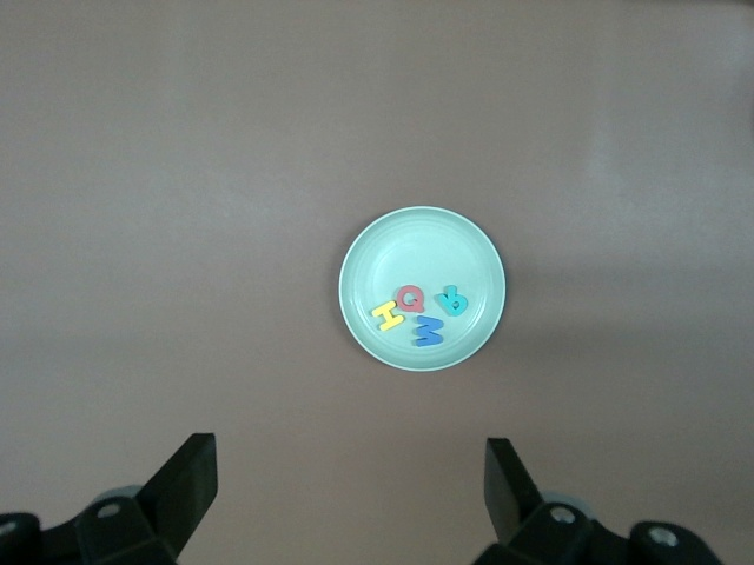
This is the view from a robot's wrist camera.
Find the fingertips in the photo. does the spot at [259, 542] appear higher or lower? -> lower
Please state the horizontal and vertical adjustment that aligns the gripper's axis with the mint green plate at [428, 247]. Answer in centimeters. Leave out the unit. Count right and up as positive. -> (+6.8, +7.6)
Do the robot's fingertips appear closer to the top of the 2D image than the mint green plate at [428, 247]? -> no
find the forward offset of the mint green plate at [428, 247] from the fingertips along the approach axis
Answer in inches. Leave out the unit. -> 16.1
